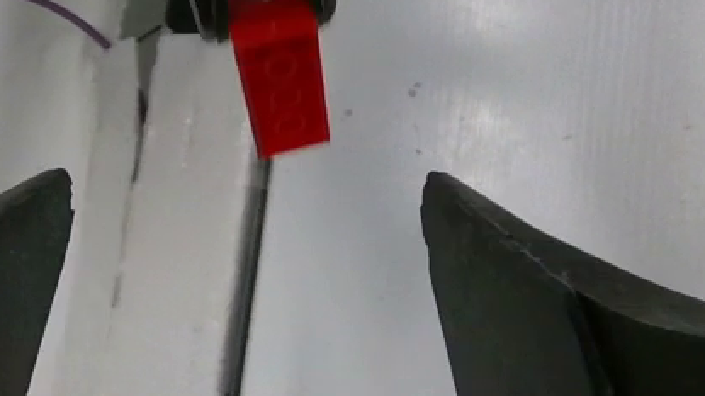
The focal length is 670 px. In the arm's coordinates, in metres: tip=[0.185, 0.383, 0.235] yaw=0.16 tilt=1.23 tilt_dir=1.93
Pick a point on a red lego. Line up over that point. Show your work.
Red lego: at (277, 75)
Spot straight below the gripper: (479, 257)
Gap right in the picture ≈ 0.021 m (measured in the arm's xy plane; from this camera angle, the point appears left of the landing spot)
Gap up in the picture ≈ 0.016 m
Picture right, in the arm's axes = (cos(yaw), sin(yaw)) = (cos(0.16), sin(0.16)) = (0.987, 0.159)
Picture up, in the arm's axes = (-sin(yaw), cos(yaw)) = (-0.159, 0.987)
Move = gap right · picture right + gap up · picture up = 0.021 · (0.987, 0.159) + 0.016 · (-0.159, 0.987) = (0.018, 0.019) m
New position = tip + move = (0.185, 0.383) + (0.018, 0.019) = (0.203, 0.402) m
Distance to move = √(0.018² + 0.019²) = 0.026 m
Lined up to begin with (within 0.02 m)? 0.026 ≥ 0.02, so no
